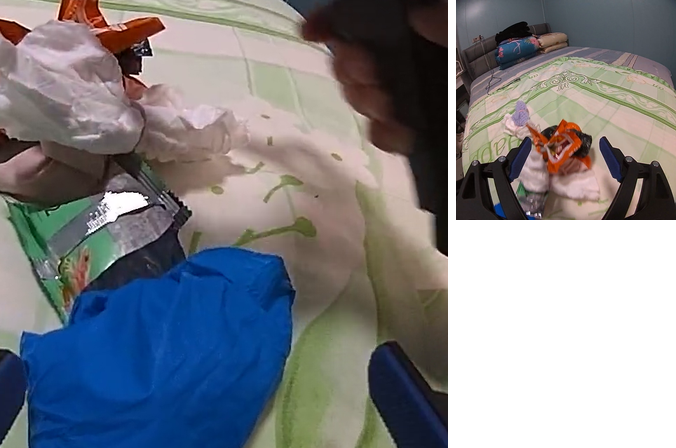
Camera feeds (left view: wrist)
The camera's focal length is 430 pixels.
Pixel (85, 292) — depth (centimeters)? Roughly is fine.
14 cm

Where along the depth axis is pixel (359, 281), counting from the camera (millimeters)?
237 mm

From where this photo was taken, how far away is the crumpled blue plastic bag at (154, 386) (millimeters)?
108 mm

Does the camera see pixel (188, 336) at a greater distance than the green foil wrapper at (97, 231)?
no

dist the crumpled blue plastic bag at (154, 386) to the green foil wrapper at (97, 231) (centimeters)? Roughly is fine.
8 cm

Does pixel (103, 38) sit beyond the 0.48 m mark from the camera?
no

